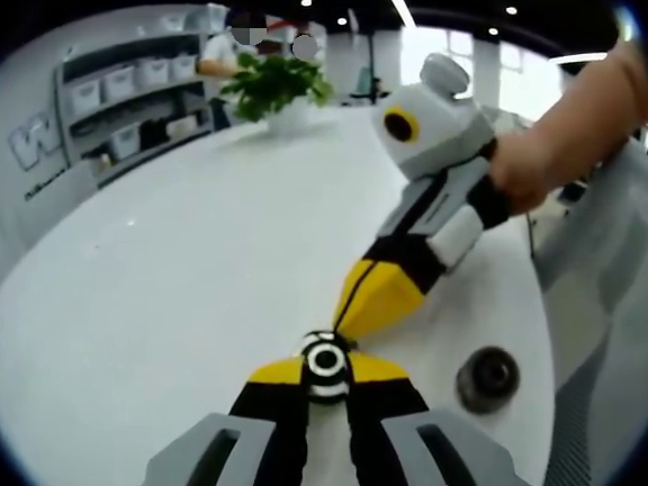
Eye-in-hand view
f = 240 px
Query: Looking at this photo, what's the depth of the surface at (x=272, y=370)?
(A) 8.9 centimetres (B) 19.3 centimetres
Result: A
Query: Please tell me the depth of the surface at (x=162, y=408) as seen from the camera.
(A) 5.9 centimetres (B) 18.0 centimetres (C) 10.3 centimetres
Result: C
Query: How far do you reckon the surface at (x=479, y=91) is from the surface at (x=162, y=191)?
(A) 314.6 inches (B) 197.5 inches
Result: B
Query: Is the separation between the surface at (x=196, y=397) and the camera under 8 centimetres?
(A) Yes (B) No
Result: B
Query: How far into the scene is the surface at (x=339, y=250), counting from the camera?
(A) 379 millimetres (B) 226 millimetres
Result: B
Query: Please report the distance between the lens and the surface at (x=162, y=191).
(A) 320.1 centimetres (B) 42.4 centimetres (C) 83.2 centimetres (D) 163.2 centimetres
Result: B
